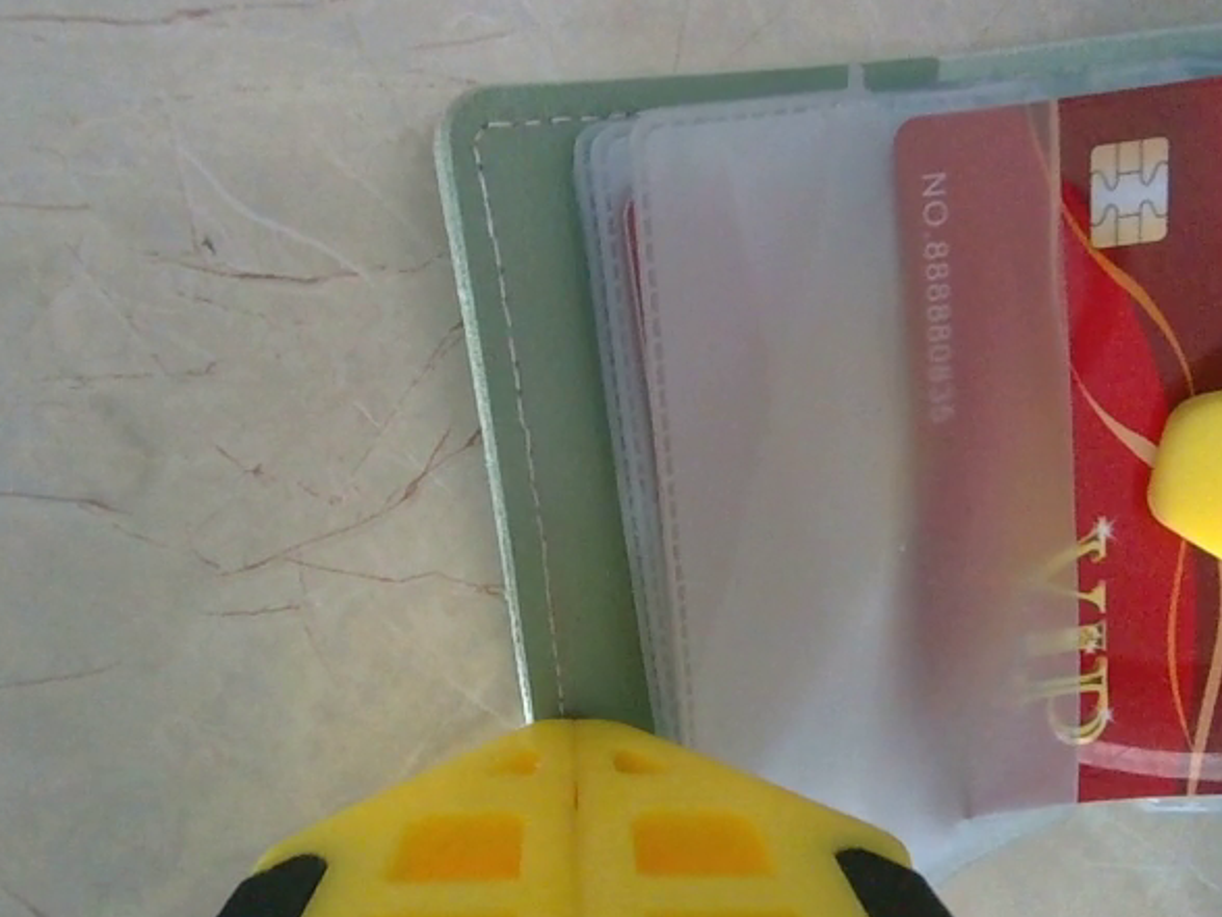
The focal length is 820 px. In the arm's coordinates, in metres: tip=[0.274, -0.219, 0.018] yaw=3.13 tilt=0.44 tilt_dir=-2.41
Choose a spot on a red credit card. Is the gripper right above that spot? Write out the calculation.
Red credit card: pixel (1144, 371)
Going straight down, the gripper lands at: (565, 747)
Error right in the image ≈ 0.065 m
Error up in the image ≈ 0.044 m
Image right, in the arm's axes = (cos(yaw), sin(yaw)) = (cos(3.13), sin(3.13)) = (-1.000, 0.012)
Image up, in the arm's axes = (-sin(yaw), cos(yaw)) = (-0.012, -1.000)
Move = error right * image right + error up * image up = 0.065 * (-1.000, 0.012) + 0.044 * (-0.012, -1.000) = (-0.066, -0.043) m
Target = tip + move = (0.274, -0.219) + (-0.066, -0.043) = (0.208, -0.262) m
Distance to move = sqrt((-0.066)^2 + (-0.043)^2) = 0.079 m
Lined up (within 0.02 m)? 0.079 >= 0.02, so no
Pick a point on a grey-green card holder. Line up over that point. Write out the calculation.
Grey-green card holder: pixel (541, 371)
Going straight down, the gripper lands at: (565, 747)
Error right in the image ≈ -0.004 m
Error up in the image ≈ 0.045 m
Image right, in the arm's axes = (cos(yaw), sin(yaw)) = (cos(3.13), sin(3.13)) = (-1.000, 0.012)
Image up, in the arm's axes = (-sin(yaw), cos(yaw)) = (-0.012, -1.000)
Move = error right * image right + error up * image up = -0.004 * (-1.000, 0.012) + 0.045 * (-0.012, -1.000) = (0.003, -0.045) m
Target = tip + move = (0.274, -0.219) + (0.003, -0.045) = (0.277, -0.264) m
Distance to move = sqrt(0.003^2 + (-0.045)^2) = 0.045 m
Lined up already (within 0.02 m)? 0.045 >= 0.02, so no
